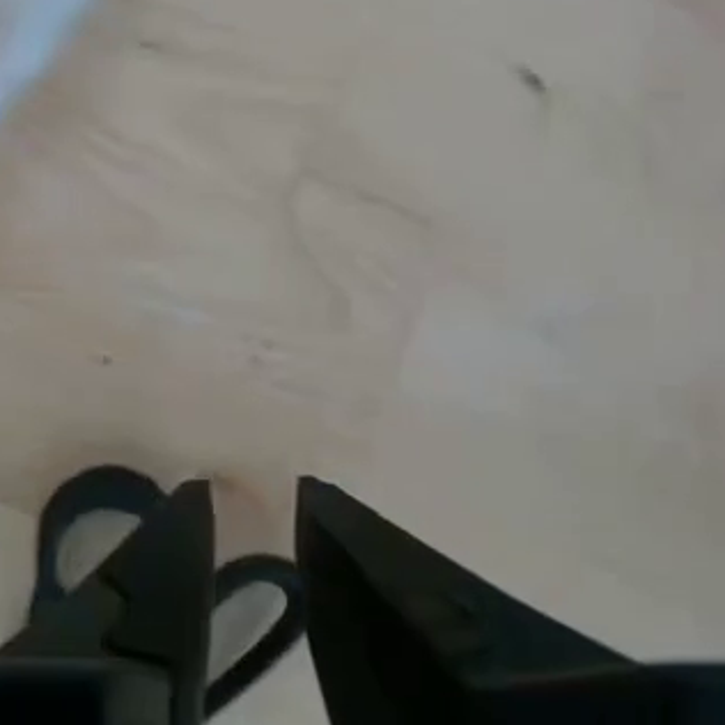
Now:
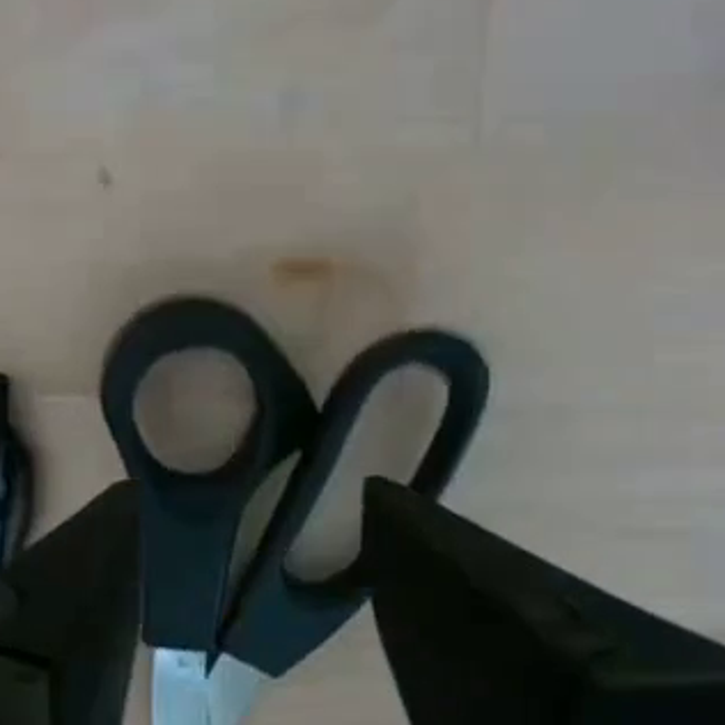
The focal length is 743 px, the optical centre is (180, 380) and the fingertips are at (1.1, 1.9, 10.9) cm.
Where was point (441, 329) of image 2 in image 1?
[292, 563]
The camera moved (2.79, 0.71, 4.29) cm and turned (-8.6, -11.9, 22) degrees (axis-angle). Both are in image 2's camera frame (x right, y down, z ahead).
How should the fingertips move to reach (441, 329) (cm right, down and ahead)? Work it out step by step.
Match in image 1: (292, 563)
Lens distortion: small
Corrected for the turn = (292, 563) rotated by (8.6, 11.9, -22) degrees = (493, 371)
Shift in x = 493 - 441 = 52 px
Pixels from centre = 493 - 180 = 313 px
Depth = (focal length · move right - pixels from centre · move ahead) / shift = (743 · 2.79 - 313 · 4.29) / 52 = (2072.97 - 1342.77) / 52 = 730.2 / 52 = 14.0 cm
Right of the camera = (x - centre x) · depth / focal length = (441 - 180) · 14.0 / 743 = 4.9 cm
Down from the camera = (y - centre y) · depth / focal length = (329 - 380) · 14.0 / 743 = -1.0 cm
Offset = (right, down, depth) - fingertips = (4.9, -1.0, 14.0) - (1.1, 1.9, 10.9) = (3.8, -2.9, 3.1) cm
Between the fingers? no
